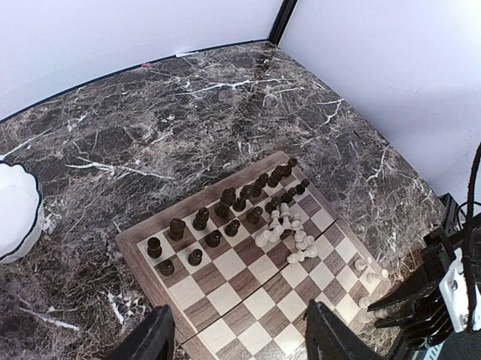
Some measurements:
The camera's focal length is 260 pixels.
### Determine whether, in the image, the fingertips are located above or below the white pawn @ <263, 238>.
below

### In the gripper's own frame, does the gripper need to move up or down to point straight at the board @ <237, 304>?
down

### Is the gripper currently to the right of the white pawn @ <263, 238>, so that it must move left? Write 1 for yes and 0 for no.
0

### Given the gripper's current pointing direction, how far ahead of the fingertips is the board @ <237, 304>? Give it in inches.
5.0 inches

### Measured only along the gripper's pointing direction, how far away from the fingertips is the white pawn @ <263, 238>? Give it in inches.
7.4 inches

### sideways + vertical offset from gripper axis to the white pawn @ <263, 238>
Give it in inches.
1.3 inches right, 3.9 inches down

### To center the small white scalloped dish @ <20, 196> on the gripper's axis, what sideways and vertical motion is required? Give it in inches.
11.8 inches left, 1.7 inches down

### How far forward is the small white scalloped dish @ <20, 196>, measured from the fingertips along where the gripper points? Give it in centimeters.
17.6 centimeters

